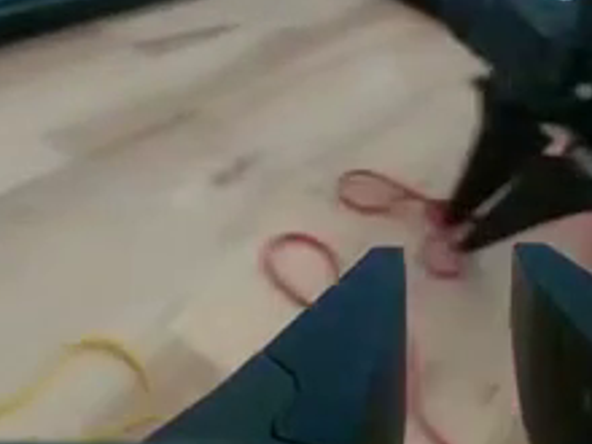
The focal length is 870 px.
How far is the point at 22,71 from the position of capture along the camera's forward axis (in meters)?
0.464

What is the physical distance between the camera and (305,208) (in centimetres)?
44.0

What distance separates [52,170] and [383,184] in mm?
174

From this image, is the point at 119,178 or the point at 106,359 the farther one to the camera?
the point at 119,178

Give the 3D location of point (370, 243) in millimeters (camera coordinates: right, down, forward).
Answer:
(38, 10, 433)

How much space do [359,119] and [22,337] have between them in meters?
0.272

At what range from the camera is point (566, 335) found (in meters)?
0.081

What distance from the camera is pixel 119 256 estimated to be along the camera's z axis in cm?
37.1

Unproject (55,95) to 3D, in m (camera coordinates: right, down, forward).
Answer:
(-0.122, -0.066, 0.456)

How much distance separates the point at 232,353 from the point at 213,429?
11.10 inches

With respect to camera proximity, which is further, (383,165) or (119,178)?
(383,165)

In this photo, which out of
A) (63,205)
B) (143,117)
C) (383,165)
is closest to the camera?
(63,205)

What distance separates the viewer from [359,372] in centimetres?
7.3

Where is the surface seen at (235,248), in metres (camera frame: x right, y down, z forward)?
(-0.026, 0.011, 0.398)

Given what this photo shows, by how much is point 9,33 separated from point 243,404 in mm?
452

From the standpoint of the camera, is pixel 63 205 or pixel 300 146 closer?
pixel 63 205

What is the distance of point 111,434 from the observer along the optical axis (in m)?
0.301

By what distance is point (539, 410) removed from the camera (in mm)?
91

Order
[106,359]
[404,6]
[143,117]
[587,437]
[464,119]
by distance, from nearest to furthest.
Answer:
1. [587,437]
2. [106,359]
3. [143,117]
4. [464,119]
5. [404,6]

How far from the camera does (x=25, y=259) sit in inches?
13.93

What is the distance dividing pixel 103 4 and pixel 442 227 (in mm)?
251

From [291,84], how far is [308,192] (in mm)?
118

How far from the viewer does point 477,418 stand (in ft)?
1.159
